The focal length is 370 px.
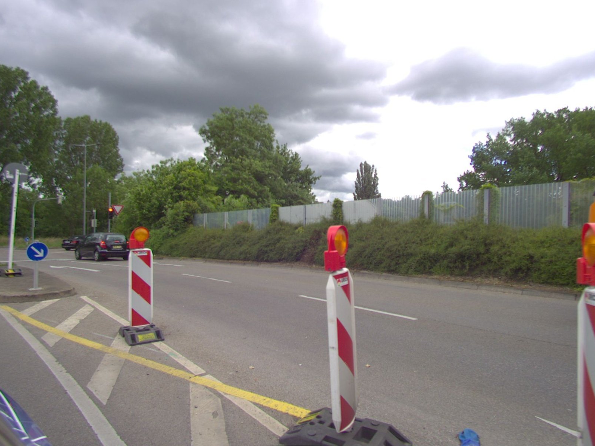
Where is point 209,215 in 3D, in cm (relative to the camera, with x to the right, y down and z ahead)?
(-586, -47, 2485)

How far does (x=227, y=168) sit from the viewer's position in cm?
3127

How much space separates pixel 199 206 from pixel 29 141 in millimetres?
46986

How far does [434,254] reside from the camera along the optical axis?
10.8m

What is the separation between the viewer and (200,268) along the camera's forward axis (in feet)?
42.6

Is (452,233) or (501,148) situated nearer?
(452,233)

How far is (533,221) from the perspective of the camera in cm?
1010

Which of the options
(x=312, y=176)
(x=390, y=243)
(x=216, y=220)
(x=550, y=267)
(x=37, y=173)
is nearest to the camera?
(x=550, y=267)

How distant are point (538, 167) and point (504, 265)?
2346 centimetres

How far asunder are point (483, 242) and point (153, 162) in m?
23.7

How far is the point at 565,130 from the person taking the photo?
28.2m

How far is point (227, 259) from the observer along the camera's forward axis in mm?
17207

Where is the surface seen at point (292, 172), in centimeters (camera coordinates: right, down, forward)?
(-66, -570, 4288)

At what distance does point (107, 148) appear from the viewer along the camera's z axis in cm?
7227

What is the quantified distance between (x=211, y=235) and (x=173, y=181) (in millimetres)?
8529

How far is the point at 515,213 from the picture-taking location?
413 inches

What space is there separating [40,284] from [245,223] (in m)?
12.0

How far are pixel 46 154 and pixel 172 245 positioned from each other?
52255 millimetres

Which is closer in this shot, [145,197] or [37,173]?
[145,197]

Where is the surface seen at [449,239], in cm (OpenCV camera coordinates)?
(433, 47, 1052)

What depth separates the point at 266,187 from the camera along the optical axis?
32.2m

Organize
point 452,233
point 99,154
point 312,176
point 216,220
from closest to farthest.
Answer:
point 452,233 < point 216,220 < point 312,176 < point 99,154

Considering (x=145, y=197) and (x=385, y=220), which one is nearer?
(x=385, y=220)
